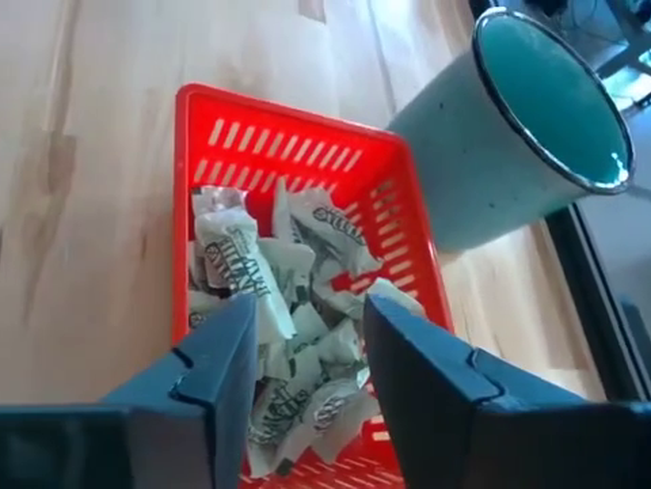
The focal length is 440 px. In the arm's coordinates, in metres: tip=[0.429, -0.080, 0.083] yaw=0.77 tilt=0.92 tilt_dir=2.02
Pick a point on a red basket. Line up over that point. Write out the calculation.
Red basket: pixel (248, 141)
Spot straight below the gripper: (216, 384)
Error right in the image ≈ -0.004 m
Error up in the image ≈ 0.098 m
Image right, in the arm's axes = (cos(yaw), sin(yaw)) = (cos(0.77), sin(0.77)) = (0.718, 0.696)
Image up, in the arm's axes = (-sin(yaw), cos(yaw)) = (-0.696, 0.718)
Move = error right × image right + error up × image up = -0.004 × (0.718, 0.696) + 0.098 × (-0.696, 0.718) = (-0.071, 0.068) m
New position = tip + move = (0.429, -0.080) + (-0.071, 0.068) = (0.358, -0.012) m
Length of the move = √((-0.071)² + 0.068²) = 0.098 m
Lined up to begin with (within 0.02 m)? 0.098 ≥ 0.02, so no
